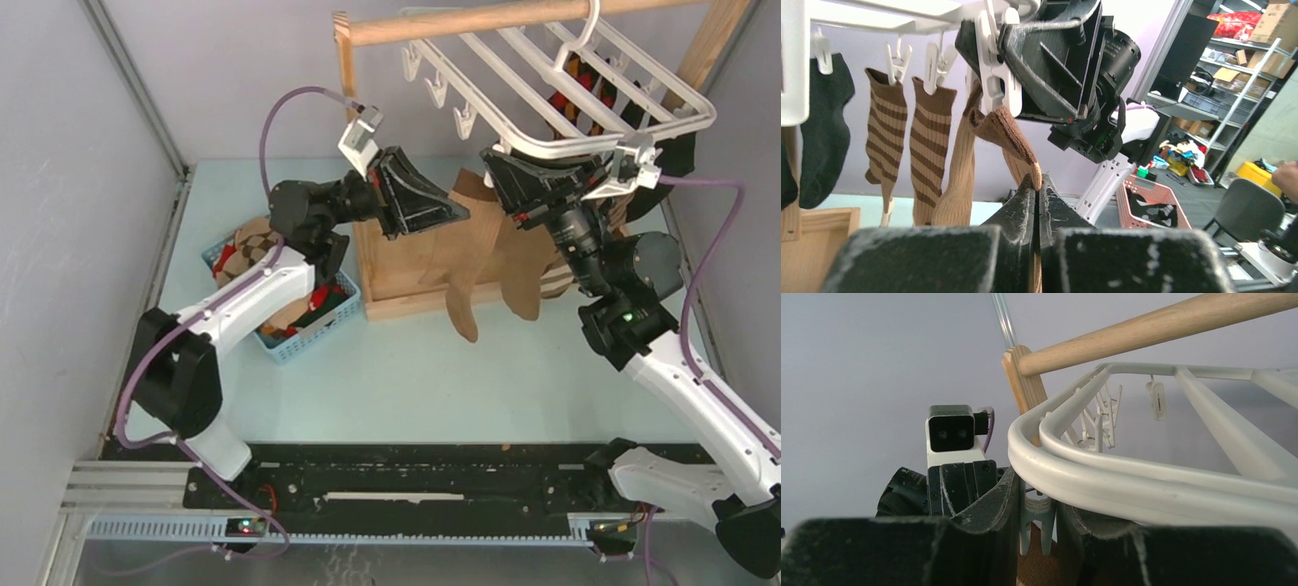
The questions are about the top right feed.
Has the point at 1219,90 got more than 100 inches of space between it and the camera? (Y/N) Y
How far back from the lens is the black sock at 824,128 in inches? approx. 15.3 inches
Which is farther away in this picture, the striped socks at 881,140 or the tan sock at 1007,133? the striped socks
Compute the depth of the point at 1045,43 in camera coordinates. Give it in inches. approx. 6.0 inches
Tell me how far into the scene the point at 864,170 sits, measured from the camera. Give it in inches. approx. 27.4 inches
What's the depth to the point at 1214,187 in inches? approx. 141.6 inches
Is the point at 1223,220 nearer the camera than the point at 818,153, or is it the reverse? the point at 818,153
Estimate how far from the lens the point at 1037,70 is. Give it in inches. approx. 5.8 inches
